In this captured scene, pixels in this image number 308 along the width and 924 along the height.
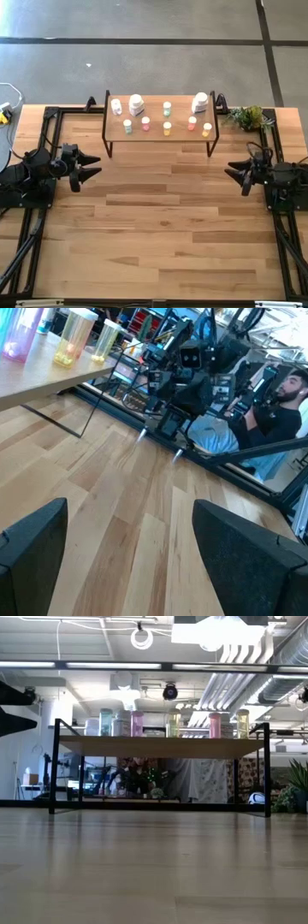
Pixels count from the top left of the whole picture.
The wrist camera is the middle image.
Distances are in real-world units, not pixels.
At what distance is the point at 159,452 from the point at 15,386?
517 mm

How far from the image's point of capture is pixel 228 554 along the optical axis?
0.09 metres

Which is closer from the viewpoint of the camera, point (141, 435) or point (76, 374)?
point (76, 374)

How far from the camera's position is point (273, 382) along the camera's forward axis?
0.62 meters

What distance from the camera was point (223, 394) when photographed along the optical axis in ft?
2.11

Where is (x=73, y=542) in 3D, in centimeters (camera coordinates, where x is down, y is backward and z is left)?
(8.9, -29.8, 8.9)

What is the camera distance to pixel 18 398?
0.594 feet

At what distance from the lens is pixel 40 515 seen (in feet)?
0.27

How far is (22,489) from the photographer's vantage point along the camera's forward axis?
12.54 inches

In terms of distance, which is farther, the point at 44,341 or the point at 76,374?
the point at 44,341

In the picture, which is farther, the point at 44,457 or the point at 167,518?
the point at 167,518

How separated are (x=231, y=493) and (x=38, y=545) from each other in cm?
67.5

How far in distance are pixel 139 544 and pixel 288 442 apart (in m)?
0.53

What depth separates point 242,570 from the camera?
79 mm

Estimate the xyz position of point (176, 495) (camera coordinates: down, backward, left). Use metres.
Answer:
(0.063, -0.539, -0.041)

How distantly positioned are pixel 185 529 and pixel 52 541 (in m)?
0.39

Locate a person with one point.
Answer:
(284, 398)

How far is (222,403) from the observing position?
646 millimetres
